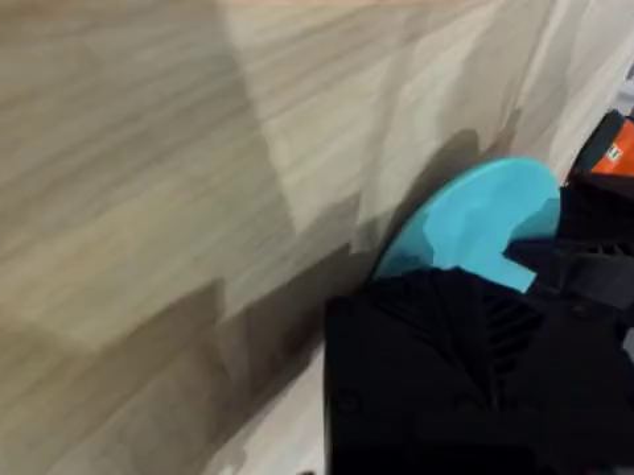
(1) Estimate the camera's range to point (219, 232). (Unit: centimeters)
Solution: 9.8 cm.
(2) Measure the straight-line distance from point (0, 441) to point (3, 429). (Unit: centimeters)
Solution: It comes to 0.2 cm.
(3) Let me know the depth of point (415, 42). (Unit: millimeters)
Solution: Around 132 mm.
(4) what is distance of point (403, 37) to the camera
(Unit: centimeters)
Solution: 12.6 cm or so.
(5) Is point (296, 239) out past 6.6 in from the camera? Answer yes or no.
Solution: No
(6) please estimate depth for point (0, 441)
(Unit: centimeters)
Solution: Close to 7.6 cm.
